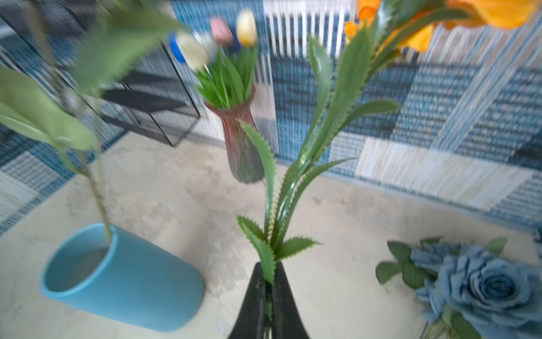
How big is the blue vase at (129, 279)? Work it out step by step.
True span ≈ 21.8 cm
Endpoints: (56, 251), (199, 306)
Apparent span = √((199 − 56)² + (306 − 251)²) = 153 px
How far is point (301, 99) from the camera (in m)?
0.415
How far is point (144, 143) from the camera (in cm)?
66.9
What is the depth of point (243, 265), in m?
0.377
